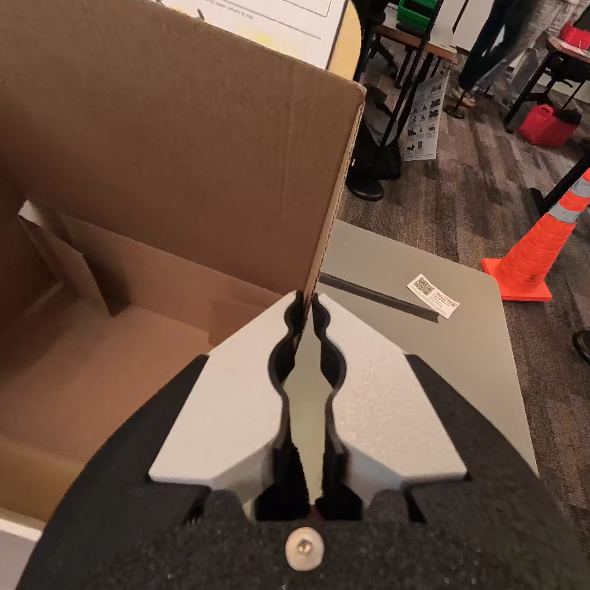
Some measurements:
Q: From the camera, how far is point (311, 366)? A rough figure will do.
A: Estimated at 42 centimetres.
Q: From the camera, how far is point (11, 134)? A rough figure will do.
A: Estimated at 26 centimetres.
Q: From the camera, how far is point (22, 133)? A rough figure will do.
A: Estimated at 25 centimetres.
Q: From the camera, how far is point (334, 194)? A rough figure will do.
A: Estimated at 16 centimetres.
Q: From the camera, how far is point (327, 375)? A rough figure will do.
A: Estimated at 11 centimetres.
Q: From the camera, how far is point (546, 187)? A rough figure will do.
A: Estimated at 277 centimetres.
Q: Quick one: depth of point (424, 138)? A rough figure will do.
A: Its depth is about 206 centimetres.
